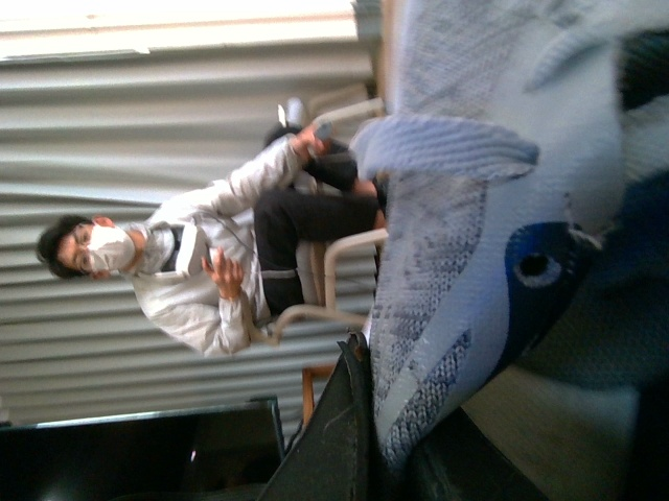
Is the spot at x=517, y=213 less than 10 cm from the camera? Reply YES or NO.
YES
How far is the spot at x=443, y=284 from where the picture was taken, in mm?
Somewhere near 66 mm.
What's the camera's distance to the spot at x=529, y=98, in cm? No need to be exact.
It's roughly 7 cm from the lens.
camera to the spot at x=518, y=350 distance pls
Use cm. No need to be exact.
Approximately 7 cm.
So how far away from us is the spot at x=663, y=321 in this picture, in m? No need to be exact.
It's about 0.09 m away.
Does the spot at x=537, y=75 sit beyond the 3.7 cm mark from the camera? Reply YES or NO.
YES
